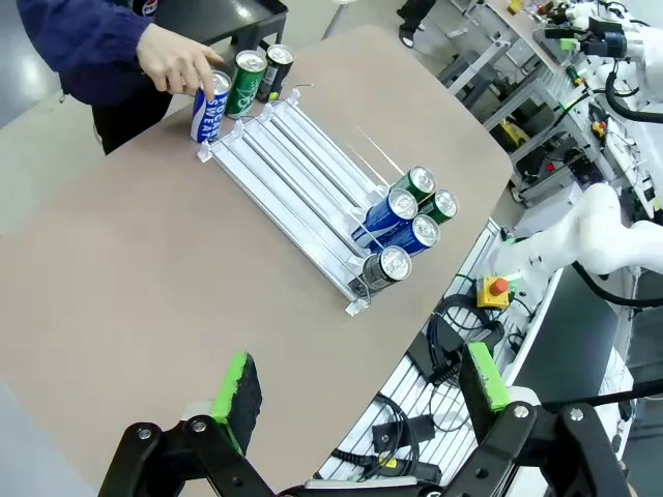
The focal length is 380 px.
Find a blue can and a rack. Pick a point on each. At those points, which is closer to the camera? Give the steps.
Blue can: pixel (397, 209), depth ≈ 54.8 cm
Rack: pixel (282, 159), depth ≈ 65.9 cm
Comparison: 54.8 < 65.9
Answer: blue can
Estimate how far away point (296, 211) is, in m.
0.635
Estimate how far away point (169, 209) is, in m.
0.555
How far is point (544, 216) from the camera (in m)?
2.201
